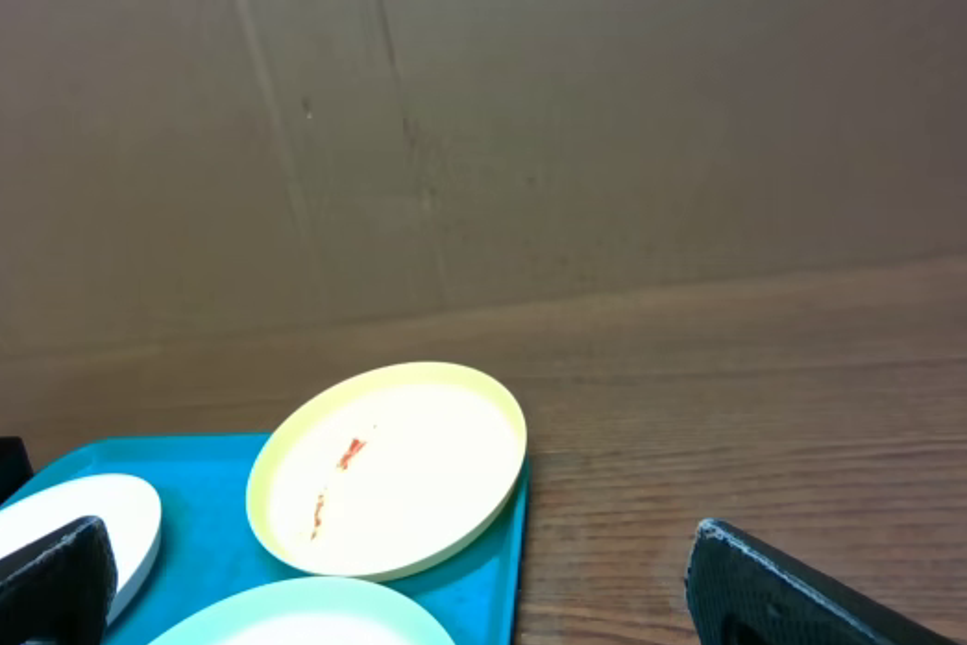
[request] If the end effector travels 40 centimetres straight along where it's pointed, does it stop short of the plate at 385,472?
A. Yes
B. No
[reply] B. No
[request] Is the plate at 385,472 left or right of the gripper, and by how much (centimetres)?
[reply] Left: 1.0 centimetres.
